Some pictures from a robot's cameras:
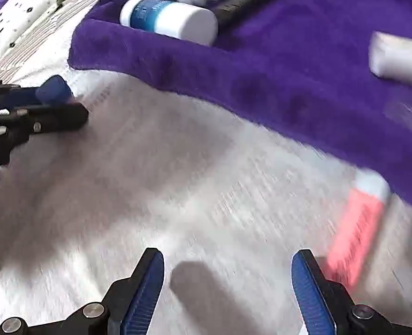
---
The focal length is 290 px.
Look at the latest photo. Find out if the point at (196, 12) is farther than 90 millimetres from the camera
yes
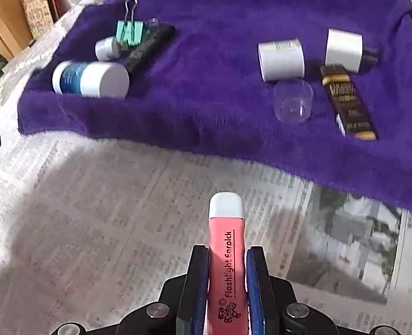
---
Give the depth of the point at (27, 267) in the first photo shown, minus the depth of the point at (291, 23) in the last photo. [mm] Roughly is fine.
-111 millimetres
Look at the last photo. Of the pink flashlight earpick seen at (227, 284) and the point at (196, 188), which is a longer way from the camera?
the point at (196, 188)
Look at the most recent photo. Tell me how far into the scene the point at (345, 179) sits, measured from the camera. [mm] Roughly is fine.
approx. 151 millimetres
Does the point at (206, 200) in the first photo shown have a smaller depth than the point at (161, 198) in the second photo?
yes
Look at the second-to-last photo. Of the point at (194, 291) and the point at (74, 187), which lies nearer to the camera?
the point at (194, 291)
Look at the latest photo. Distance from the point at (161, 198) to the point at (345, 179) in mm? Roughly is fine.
approx. 115 millimetres
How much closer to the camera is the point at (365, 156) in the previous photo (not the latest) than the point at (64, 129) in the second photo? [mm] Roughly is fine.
122 millimetres
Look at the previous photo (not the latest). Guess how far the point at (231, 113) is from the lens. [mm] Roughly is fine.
approx. 172 millimetres
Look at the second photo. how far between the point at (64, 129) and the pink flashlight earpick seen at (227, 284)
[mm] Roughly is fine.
approx. 213 millimetres
